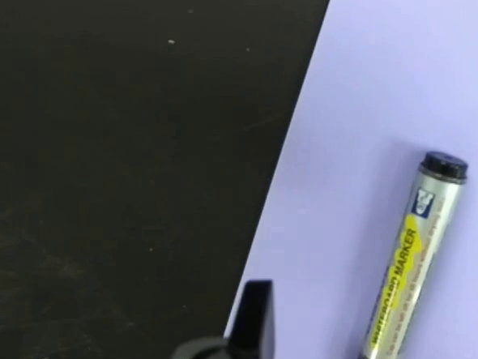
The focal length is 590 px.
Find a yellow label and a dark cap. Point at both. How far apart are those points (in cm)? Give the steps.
Yellow label: at (407, 250), depth ≈ 22.7 cm
Dark cap: at (443, 165), depth ≈ 21.7 cm
Offset in the image plane ≈ 3.3 cm
Depth offset = 22.7 − 21.7 = 1.0 cm
Distance = √(offset in the image plane² + depth offset²) = √(3.3² + 1.0²) = 3.4 cm
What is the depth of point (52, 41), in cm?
21.9
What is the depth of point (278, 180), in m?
0.237
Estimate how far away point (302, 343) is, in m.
0.265
